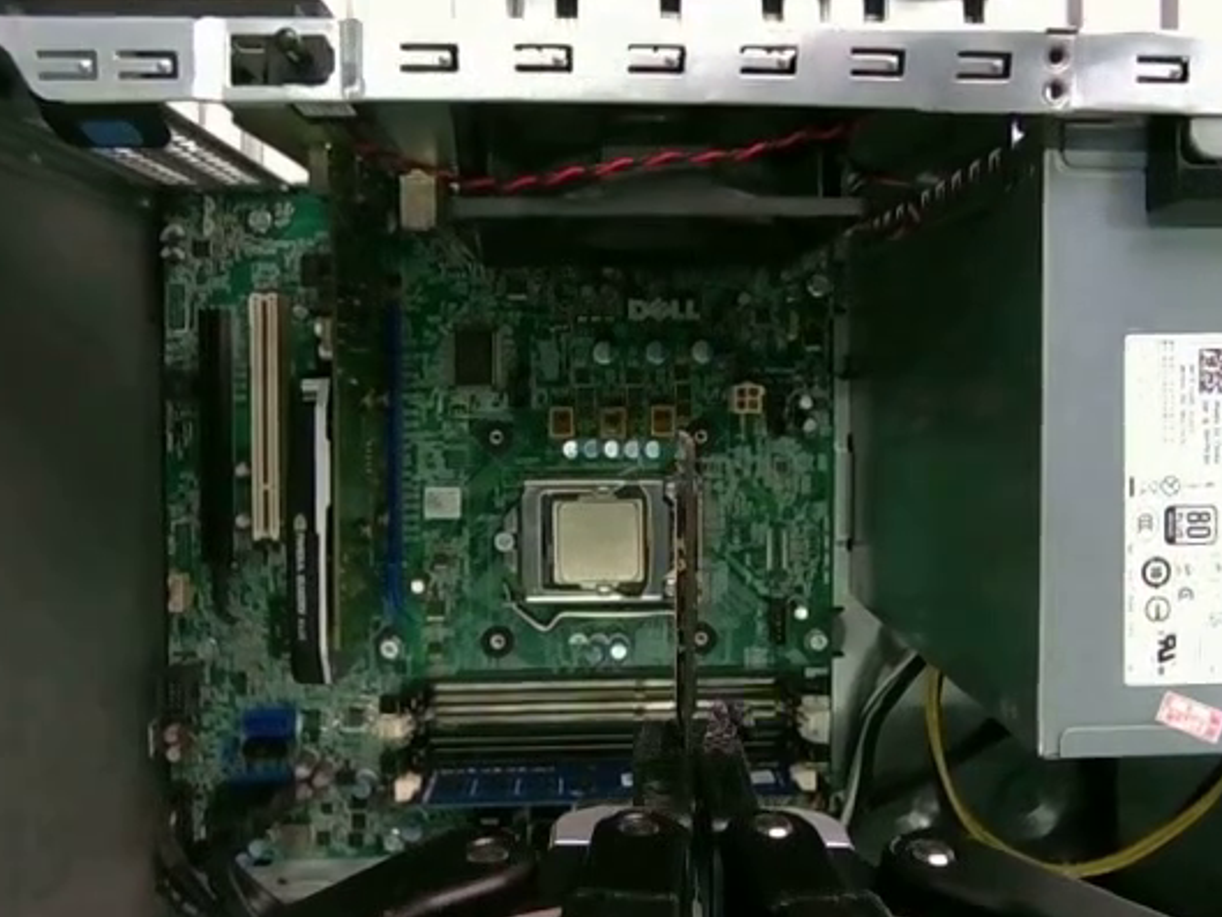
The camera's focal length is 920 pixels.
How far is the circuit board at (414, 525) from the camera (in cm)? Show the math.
Actual span ≈ 24.3 cm
Edges: (170, 524), (833, 528)
Span in the image = sqrt((833 - 170)^2 + (528 - 524)^2) = 663 px
Distance = focal length * actual span / span in the image = 920 * 24.3 / 663 = 33.7 cm
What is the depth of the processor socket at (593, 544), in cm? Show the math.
Actual span ≈ 4.5 cm
Edges: (593, 602), (595, 480)
Span in the image = sqrt((595 - 593)^2 + (602 - 480)^2) = 122 px
Distance = focal length * actual span / span in the image = 920 * 4.5 / 122 = 33.9 cm
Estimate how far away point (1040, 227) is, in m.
0.199
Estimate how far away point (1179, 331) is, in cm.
20.0
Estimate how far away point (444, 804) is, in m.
0.316
